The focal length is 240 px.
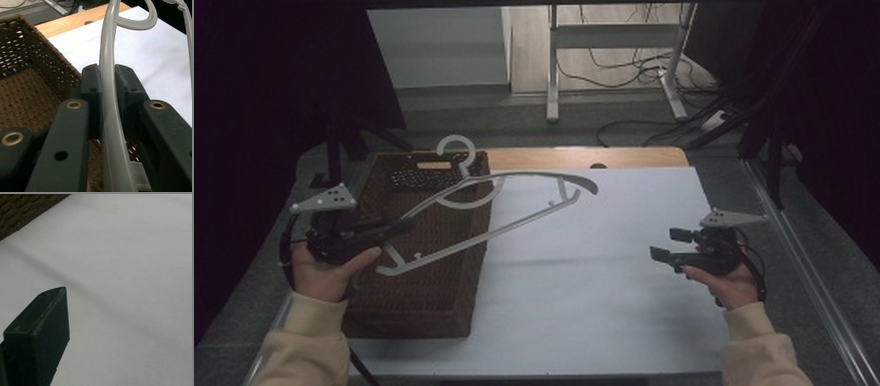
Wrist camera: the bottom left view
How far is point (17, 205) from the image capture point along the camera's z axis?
1.295 ft

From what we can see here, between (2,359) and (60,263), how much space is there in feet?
0.873

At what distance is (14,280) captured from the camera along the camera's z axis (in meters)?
0.330

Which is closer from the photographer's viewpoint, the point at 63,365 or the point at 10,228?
the point at 63,365

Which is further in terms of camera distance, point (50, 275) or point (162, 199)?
point (162, 199)

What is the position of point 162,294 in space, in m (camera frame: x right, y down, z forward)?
(0.072, 0.005, 0.248)

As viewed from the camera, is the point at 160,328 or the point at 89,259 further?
the point at 89,259

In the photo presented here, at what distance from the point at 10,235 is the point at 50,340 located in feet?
1.194

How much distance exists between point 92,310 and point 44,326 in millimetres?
186

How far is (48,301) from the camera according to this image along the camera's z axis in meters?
0.091

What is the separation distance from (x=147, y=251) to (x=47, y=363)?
24.2cm

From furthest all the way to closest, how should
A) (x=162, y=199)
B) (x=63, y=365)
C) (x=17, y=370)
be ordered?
(x=162, y=199) → (x=63, y=365) → (x=17, y=370)

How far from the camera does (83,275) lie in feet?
0.987

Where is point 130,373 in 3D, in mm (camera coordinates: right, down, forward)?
(30, 73, 205)

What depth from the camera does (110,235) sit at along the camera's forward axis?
0.336 m

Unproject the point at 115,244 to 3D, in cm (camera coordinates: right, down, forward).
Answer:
(2.7, -6.1, 32.1)

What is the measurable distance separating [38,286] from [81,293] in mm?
62

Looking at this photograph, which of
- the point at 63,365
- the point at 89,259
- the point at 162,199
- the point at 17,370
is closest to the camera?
the point at 17,370

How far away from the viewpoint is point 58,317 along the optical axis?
0.092 metres

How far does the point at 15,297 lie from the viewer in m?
0.309

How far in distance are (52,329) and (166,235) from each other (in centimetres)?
25.8

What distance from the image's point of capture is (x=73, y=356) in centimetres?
23.2

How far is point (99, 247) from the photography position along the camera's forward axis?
0.325m
